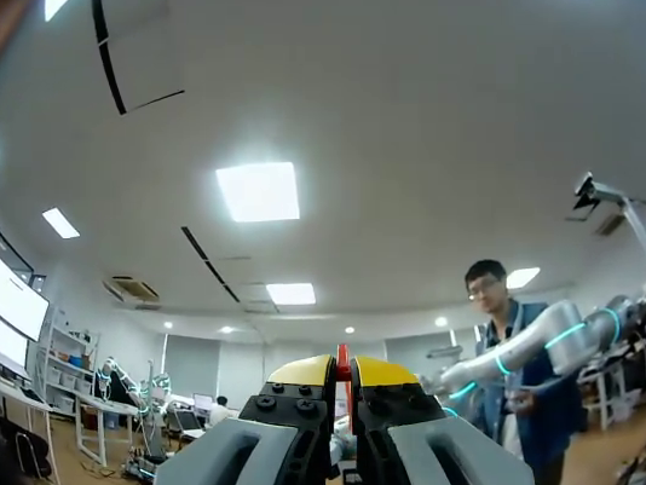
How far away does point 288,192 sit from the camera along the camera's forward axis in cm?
192.4

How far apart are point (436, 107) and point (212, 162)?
1556 millimetres

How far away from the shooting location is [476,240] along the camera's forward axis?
2476 millimetres

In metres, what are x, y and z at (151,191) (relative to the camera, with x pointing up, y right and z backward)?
(0.440, -1.493, -1.832)

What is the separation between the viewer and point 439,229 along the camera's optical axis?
2.326m

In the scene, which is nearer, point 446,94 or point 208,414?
point 446,94

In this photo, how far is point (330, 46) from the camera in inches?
41.22

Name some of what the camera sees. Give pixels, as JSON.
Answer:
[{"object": "thin red tape", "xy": [341, 358]}]

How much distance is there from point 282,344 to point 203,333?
173.7 cm

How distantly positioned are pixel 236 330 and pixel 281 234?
3074 mm

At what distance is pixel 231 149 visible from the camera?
159.7 cm

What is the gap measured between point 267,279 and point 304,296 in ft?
1.995

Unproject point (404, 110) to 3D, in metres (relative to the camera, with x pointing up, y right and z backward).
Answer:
(0.810, 0.480, -1.357)

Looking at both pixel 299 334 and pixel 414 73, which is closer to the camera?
pixel 414 73

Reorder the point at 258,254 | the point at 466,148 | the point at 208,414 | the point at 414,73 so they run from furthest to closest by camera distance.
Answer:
the point at 208,414, the point at 258,254, the point at 466,148, the point at 414,73

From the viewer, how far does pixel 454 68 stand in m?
1.064

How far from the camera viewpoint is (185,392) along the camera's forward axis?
453.2 centimetres

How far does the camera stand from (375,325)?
428.6cm
